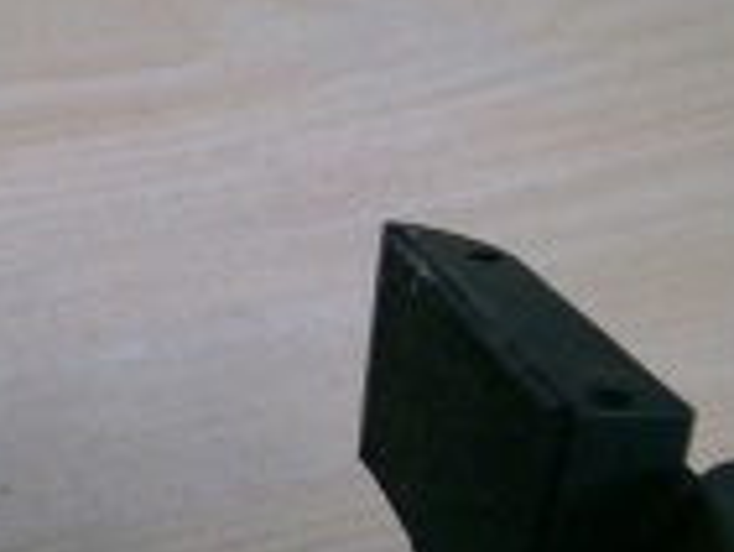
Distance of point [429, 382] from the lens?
roughly 10.0 cm
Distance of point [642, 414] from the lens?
roughly 8.3 cm
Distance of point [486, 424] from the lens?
roughly 9.0 cm
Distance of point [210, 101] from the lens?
roughly 16.4 cm
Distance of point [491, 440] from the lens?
roughly 8.9 cm
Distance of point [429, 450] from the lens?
roughly 10.1 cm
